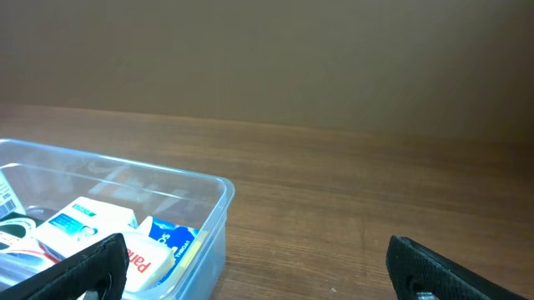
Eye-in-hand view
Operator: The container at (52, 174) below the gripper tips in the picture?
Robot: no
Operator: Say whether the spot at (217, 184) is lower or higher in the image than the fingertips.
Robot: higher
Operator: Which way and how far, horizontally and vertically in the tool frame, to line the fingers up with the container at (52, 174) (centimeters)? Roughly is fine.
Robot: left by 26 cm, down by 10 cm
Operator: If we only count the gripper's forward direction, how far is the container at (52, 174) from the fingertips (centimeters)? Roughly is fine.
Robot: 22 cm
